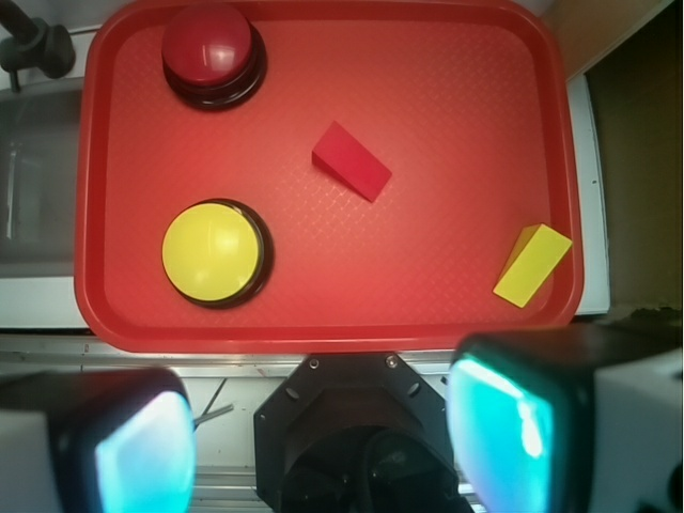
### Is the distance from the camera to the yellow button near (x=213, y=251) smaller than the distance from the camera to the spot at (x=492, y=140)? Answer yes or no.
yes

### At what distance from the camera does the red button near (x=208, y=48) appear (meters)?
0.255 meters

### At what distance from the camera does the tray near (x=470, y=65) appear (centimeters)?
29.4 centimeters

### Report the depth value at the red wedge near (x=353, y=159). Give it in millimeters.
271 millimeters

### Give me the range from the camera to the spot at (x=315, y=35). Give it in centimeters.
29.1 centimeters

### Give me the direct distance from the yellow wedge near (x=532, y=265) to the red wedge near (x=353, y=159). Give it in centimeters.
16.3 centimeters

